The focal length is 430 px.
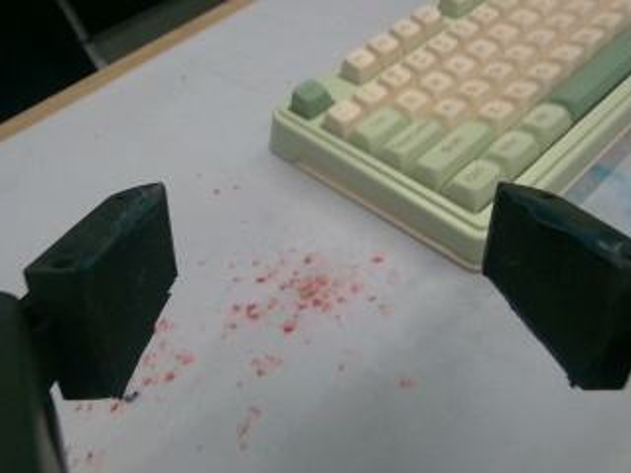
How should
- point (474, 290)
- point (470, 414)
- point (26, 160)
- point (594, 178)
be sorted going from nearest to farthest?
point (470, 414), point (474, 290), point (594, 178), point (26, 160)

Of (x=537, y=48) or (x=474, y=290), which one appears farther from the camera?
(x=537, y=48)

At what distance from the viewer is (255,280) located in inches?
7.88

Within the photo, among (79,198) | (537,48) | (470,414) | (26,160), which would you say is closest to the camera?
(470,414)

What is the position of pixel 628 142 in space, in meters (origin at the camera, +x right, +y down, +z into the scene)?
(0.150, -0.045, 0.207)

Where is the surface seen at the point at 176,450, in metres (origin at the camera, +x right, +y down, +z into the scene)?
(-0.051, 0.078, 0.155)

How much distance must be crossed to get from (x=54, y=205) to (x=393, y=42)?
0.777ft

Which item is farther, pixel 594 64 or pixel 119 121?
pixel 119 121

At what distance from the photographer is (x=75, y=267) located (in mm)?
68

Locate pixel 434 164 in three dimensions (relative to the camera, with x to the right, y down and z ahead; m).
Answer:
(0.050, -0.030, 0.181)

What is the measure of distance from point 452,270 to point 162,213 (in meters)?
0.127

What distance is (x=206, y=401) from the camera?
0.165m

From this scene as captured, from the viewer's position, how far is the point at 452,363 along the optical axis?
0.510 feet

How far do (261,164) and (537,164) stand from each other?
0.149 metres

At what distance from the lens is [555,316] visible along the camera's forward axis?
0.273 feet

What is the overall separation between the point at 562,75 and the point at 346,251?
136 mm

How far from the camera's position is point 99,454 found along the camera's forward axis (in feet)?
0.523

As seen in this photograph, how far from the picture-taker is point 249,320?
18.6cm

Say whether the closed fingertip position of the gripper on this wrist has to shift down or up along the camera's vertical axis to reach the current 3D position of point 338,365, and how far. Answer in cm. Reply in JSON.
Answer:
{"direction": "down", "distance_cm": 5.4}

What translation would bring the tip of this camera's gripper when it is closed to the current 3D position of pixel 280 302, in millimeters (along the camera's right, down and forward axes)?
(-18, 34, 81)

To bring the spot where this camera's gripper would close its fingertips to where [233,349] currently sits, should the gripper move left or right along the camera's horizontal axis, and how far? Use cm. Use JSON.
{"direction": "left", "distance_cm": 3.7}

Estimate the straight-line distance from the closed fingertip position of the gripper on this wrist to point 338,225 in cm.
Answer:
10.5

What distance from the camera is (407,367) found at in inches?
6.20

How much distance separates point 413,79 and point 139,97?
24.1cm

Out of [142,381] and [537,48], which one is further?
[537,48]

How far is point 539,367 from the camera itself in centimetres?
14.8
